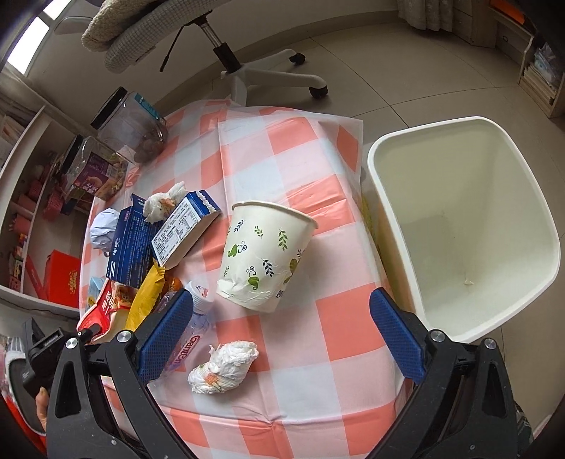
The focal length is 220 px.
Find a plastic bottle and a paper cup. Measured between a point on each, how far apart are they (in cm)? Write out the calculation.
Plastic bottle: pixel (190, 339), depth: about 17.8 cm
Paper cup: pixel (265, 257), depth: about 15.6 cm
Offset across the image: about 11.5 cm
Depth offset = 17.8 - 15.6 = 2.2 cm
Straight-line distance = sqrt(offset across the image^2 + depth offset^2) = sqrt(11.5^2 + 2.2^2) = 11.7 cm
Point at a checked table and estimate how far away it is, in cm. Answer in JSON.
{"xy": [282, 141], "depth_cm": 25.4}
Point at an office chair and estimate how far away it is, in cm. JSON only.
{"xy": [226, 52], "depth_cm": 50.9}
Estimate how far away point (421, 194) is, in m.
0.296
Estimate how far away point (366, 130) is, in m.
0.524
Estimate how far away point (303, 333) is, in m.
0.175
